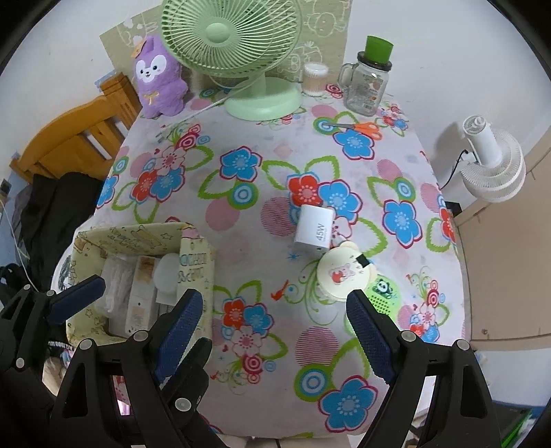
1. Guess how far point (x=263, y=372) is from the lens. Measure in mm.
approximately 234 millimetres
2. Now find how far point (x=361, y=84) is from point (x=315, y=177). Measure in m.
approximately 0.237 metres
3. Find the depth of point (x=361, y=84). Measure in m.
approximately 0.321 metres
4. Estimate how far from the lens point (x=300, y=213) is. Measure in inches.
approximately 11.2 inches
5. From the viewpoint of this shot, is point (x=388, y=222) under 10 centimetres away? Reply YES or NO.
NO
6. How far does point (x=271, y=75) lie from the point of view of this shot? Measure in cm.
approximately 42.9 centimetres
